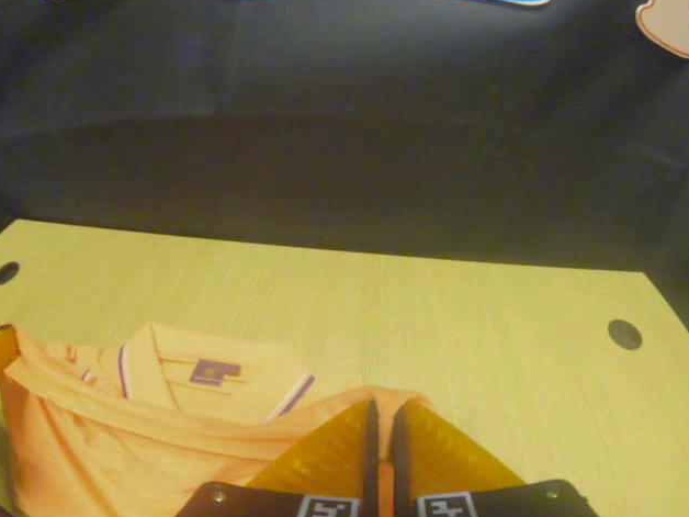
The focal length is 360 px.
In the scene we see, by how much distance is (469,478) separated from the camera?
0.257 feet

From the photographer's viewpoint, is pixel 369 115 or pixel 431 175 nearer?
pixel 369 115

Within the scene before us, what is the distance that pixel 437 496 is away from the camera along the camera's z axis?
0.066 m

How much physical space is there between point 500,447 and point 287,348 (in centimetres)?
20.2

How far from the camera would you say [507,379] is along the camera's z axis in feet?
0.895

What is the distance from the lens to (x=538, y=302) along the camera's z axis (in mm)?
356

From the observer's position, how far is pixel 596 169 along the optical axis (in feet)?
1.102

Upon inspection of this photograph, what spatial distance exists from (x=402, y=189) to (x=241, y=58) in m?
0.242

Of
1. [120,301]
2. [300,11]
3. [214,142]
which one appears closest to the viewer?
[300,11]

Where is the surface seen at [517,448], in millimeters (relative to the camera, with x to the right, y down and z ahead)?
(131, 172, 214)

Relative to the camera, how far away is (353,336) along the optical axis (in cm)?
31.6

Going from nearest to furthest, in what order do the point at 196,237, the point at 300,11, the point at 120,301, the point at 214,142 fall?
the point at 300,11
the point at 120,301
the point at 214,142
the point at 196,237

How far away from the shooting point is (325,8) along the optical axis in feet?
0.868

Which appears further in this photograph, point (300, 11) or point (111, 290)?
point (111, 290)

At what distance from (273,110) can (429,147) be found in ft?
0.558

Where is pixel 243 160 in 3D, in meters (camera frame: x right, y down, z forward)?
(-0.115, -0.122, 0.367)

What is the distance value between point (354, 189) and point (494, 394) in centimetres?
27.5

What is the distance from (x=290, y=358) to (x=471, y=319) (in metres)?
0.183

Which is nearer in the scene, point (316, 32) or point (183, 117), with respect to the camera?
point (316, 32)

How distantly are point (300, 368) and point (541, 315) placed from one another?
261 millimetres

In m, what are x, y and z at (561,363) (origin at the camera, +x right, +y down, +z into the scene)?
(0.209, 0.120, 0.282)

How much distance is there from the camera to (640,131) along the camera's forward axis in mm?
294

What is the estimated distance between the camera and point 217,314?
32.7 centimetres
